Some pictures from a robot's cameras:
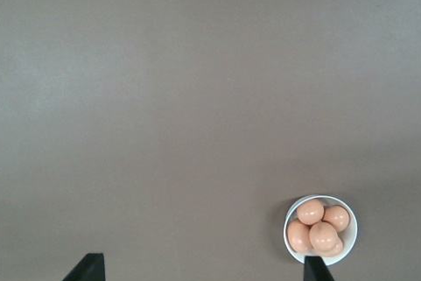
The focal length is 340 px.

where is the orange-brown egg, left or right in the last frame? right
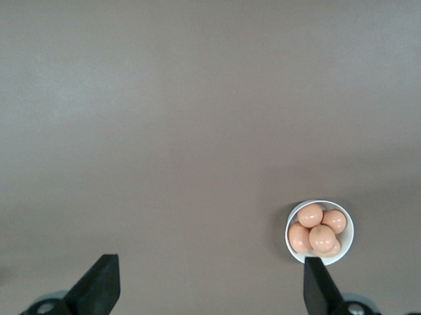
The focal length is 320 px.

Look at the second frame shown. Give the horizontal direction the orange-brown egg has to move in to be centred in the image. left
